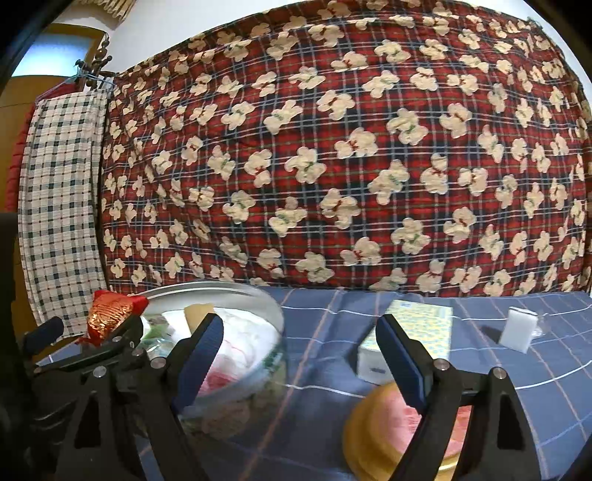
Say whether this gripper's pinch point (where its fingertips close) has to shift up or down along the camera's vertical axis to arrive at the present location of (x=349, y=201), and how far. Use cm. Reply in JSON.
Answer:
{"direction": "up", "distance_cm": 13.4}

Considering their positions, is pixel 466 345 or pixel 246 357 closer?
pixel 246 357

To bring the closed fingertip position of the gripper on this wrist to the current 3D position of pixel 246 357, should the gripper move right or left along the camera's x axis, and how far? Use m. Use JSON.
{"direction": "left", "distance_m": 0.051}

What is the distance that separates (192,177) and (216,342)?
48.7 cm

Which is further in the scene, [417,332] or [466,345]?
[466,345]

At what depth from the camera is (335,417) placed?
0.562ft

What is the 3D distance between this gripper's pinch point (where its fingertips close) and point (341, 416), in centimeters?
12.8

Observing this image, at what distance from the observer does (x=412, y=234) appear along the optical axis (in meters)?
0.392

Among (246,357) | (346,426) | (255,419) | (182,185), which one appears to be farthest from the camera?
(182,185)

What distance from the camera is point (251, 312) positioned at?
34.6 centimetres

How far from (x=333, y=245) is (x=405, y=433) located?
0.361 metres

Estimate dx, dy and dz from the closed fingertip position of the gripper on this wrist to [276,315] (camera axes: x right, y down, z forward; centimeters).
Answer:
(-2.7, 3.3, 12.7)

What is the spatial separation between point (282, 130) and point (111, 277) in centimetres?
79.1

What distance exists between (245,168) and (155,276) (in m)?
0.470

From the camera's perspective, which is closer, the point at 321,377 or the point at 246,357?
the point at 246,357

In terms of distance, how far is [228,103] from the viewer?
422 mm

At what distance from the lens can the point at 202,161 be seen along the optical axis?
46.4cm

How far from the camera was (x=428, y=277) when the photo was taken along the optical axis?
41.2 cm

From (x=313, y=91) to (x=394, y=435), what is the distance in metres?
0.523

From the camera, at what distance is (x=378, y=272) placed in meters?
0.434

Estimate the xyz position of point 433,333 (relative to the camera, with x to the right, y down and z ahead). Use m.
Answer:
(0.148, 0.086, 0.207)

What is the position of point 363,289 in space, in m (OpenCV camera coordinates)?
(0.135, 0.072, 0.456)

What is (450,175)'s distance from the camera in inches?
13.35

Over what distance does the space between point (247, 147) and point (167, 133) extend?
0.905ft

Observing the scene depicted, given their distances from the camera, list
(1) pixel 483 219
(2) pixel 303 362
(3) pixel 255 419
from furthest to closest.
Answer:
(1) pixel 483 219, (2) pixel 303 362, (3) pixel 255 419

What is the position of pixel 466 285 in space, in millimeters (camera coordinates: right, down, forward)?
(367, 68, 395)

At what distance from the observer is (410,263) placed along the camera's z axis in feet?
1.348
